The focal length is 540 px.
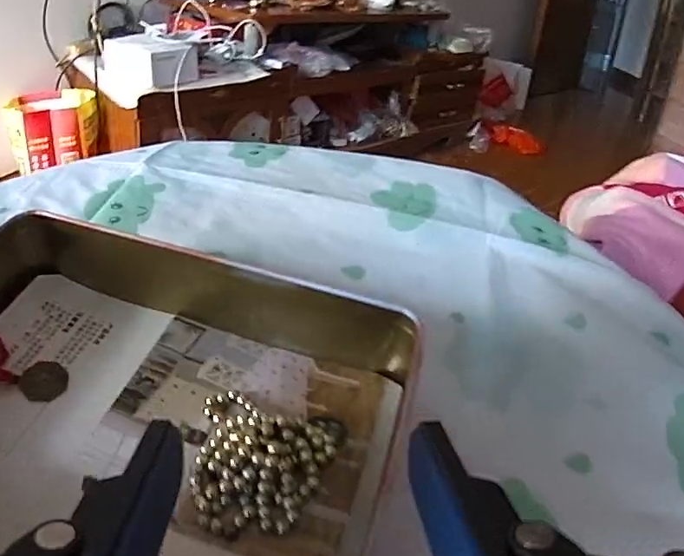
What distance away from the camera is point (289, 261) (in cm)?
29.2

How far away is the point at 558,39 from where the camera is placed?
294.7 centimetres

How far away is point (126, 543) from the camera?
0.070m

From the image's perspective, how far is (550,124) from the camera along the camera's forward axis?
8.909ft

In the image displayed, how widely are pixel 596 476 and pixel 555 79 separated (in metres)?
3.529

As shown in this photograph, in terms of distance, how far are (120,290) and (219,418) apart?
0.289 feet

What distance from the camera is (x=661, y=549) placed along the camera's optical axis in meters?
0.169

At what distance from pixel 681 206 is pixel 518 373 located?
594mm

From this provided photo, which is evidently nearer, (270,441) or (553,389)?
(270,441)

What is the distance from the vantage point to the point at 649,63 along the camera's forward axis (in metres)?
3.662

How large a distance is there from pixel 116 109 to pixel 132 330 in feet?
3.593

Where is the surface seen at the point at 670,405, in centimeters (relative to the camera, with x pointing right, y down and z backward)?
(16.9, 6.2, -22.7)

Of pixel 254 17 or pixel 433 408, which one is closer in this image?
pixel 433 408

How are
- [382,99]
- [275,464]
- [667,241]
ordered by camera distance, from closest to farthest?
[275,464]
[667,241]
[382,99]

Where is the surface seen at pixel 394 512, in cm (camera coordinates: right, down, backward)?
(2.1, 8.6, -18.2)

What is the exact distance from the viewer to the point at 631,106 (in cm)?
370.1

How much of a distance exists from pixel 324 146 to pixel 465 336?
1407 mm

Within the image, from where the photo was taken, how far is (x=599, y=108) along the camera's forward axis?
331.9cm

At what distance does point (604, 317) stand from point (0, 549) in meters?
0.311

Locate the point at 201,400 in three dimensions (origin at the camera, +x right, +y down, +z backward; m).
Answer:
(-0.058, 0.051, -0.210)

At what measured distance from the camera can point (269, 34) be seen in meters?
1.299

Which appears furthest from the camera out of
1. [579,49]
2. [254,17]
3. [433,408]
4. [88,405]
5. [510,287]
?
[579,49]

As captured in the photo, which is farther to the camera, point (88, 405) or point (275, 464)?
point (88, 405)
